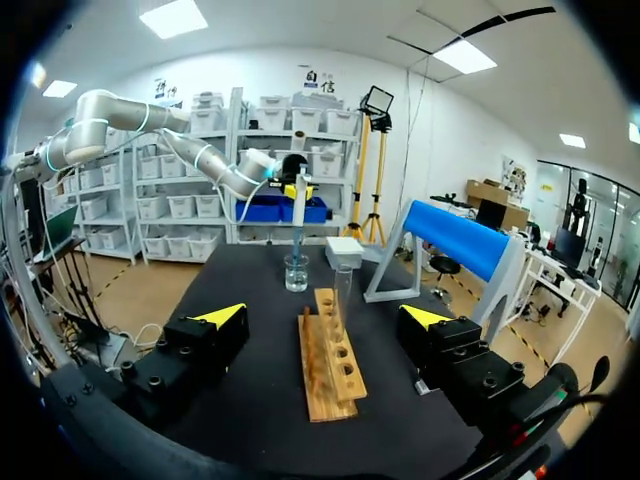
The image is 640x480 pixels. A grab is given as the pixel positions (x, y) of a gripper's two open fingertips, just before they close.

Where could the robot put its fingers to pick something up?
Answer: [[316, 283], [365, 286]]

